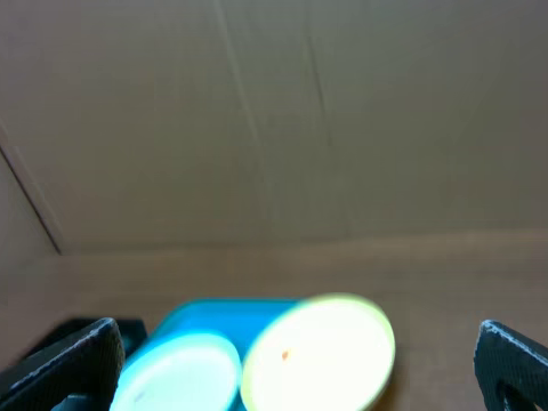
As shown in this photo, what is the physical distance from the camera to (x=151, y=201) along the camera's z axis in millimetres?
842

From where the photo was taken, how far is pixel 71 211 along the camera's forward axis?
961 mm

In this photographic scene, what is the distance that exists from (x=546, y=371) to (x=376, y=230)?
24.42 inches

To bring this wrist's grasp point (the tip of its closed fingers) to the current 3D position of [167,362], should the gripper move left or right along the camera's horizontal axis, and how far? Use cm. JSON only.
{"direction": "left", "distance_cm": 15.4}

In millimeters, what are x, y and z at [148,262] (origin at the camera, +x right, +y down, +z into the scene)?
(-281, 128, 855)

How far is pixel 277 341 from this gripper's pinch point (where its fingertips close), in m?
0.416

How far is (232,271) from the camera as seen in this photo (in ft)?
2.347

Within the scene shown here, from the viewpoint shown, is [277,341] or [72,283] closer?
[277,341]

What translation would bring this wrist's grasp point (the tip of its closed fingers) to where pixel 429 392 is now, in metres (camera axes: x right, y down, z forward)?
(0.159, 0.163, 0.286)

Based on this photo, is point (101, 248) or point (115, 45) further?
point (101, 248)

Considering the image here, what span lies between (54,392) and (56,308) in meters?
0.834

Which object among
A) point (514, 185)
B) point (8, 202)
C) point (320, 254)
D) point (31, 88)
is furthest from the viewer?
point (8, 202)

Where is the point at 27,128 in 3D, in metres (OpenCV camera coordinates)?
(-0.561, -0.176, 0.875)

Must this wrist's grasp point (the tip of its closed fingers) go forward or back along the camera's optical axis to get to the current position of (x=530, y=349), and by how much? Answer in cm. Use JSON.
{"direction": "back", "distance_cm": 2.4}

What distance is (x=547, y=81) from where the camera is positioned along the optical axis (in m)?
0.474

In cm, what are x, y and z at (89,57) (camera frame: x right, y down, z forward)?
(-34.9, -28.1, 72.0)

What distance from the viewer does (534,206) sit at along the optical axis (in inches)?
21.73

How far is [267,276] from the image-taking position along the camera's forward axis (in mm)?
665

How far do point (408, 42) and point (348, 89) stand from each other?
10.7 cm

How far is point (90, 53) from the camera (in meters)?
0.715

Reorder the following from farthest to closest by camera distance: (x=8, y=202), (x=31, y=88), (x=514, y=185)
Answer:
(x=8, y=202) > (x=31, y=88) > (x=514, y=185)

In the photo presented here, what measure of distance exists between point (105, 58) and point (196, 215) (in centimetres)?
34.7

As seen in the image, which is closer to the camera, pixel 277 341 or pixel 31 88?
pixel 277 341

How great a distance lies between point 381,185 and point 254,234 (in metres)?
0.288

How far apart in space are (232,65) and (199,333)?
1.430 ft

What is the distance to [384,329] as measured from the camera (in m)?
0.418

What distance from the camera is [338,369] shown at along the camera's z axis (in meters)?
0.429
